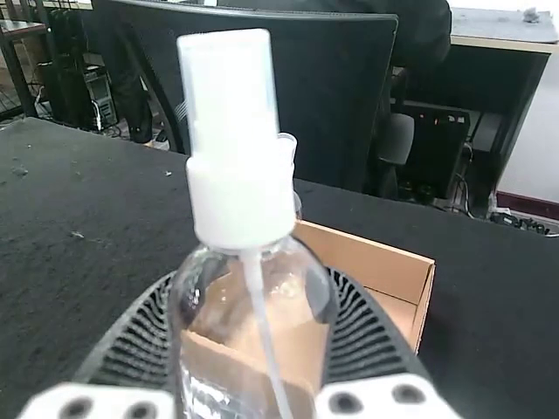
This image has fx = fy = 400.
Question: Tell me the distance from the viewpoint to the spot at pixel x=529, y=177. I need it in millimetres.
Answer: Around 1631 millimetres

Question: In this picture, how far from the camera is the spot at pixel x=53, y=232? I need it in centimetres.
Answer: Around 42.2 centimetres

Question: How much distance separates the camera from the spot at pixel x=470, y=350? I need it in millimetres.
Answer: Around 304 millimetres

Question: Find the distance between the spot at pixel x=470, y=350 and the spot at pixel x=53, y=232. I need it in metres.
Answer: Around 0.409 metres

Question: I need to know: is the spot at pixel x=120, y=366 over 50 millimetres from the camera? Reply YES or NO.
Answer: YES

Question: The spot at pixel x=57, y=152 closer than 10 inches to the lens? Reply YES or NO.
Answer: NO

